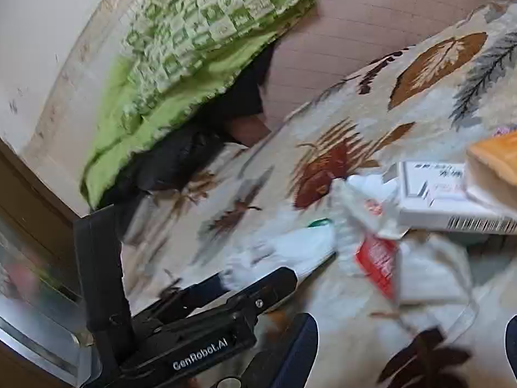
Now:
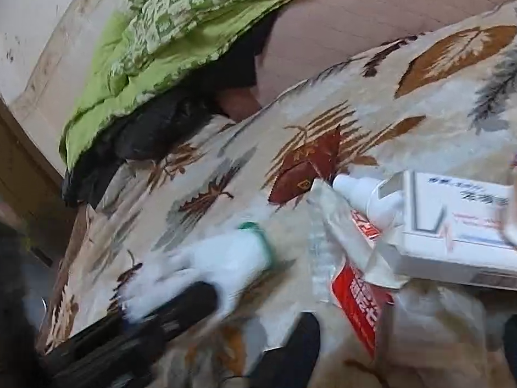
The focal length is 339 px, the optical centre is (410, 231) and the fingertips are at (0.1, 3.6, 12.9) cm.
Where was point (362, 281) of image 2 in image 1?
[377, 244]
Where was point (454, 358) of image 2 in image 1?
[448, 287]
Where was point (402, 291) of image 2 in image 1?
[404, 241]
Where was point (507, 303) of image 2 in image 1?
[489, 253]
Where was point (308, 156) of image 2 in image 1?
[323, 165]
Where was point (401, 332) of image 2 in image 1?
[407, 273]
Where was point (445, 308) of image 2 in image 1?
[436, 251]
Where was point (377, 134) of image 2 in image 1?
[377, 142]
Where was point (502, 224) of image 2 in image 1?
[465, 187]
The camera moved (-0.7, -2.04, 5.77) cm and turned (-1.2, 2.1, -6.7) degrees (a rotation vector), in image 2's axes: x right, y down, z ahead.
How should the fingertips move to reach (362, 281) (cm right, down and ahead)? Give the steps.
Same point in image 1: (377, 244)
Lens distortion: small
With the camera's turn undone = (377, 244) rotated by (1.2, -2.1, 6.7) degrees = (364, 232)
Disparity in y = 232 - 281 = -49 px
Pixels from centre = 232 - 231 = 1 px
Depth = (focal length * move down - pixels from centre * move ahead) / disparity = (339 * (-2.04) - 1 * 5.77) / (-49) = (-691.56 - 5.77) / (-49) = -697.33 / (-49) = 14.2 cm
Right of the camera = (x - centre x) * depth / focal length = (362 - 410) * 14.2 / 339 = -2.0 cm
Down from the camera = (y - centre y) * depth / focal length = (281 - 231) * 14.2 / 339 = 2.1 cm
Offset = (right, down, depth) - fingertips = (-2.0, 2.1, 14.2) - (0.1, 3.6, 12.9) = (-2.1, -1.5, 1.3) cm
Would closing now pinch that exact spot? no
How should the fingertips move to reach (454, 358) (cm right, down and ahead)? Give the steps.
Same point in image 1: (448, 287)
Lens distortion: too large to triangulate
Depth ≈ 12.5 cm
Right of the camera ≈ 1.7 cm
Down from the camera ≈ 4.9 cm
Offset = (right, down, depth) - fingertips = (1.7, 4.9, 12.5) - (0.1, 3.6, 12.9) = (1.6, 1.3, -0.4) cm
Would closing now pinch that exact spot? maybe
